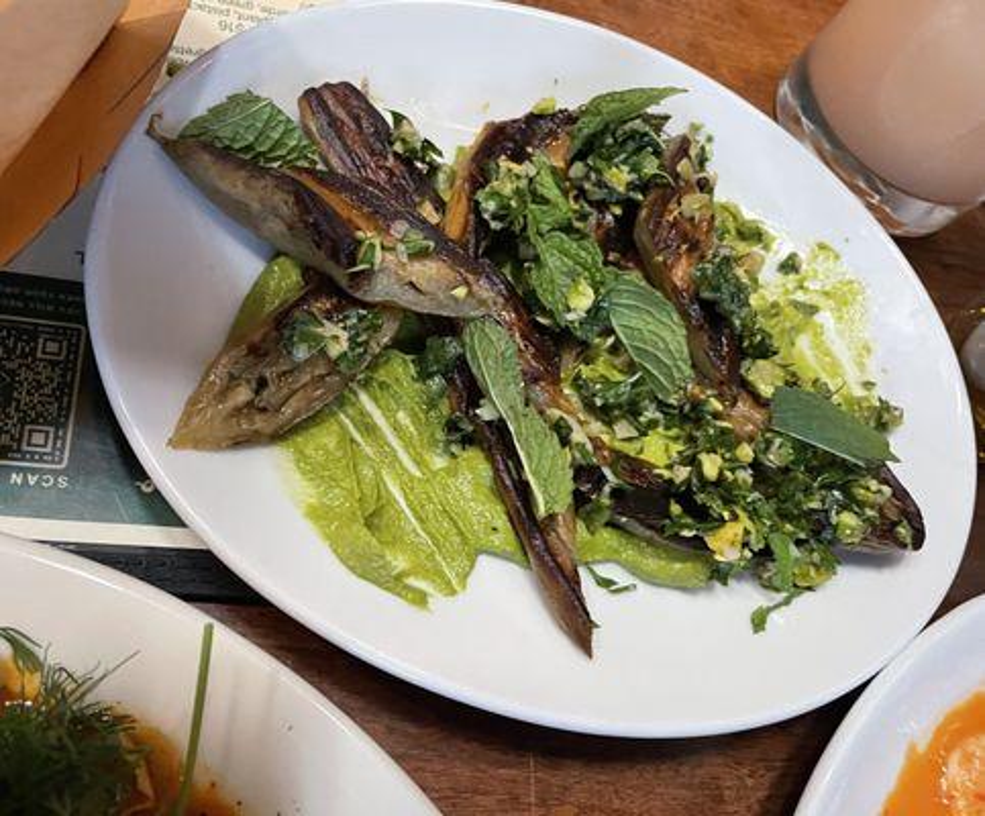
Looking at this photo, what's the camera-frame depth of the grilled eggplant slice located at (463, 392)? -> 54.0 cm
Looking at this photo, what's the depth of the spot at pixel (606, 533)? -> 54.0 cm
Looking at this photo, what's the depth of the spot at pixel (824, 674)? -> 53.3 cm
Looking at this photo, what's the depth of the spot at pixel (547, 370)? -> 54.8 cm
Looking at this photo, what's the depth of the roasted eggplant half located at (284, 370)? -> 51.0 cm
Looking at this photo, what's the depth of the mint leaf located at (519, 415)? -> 52.5 cm
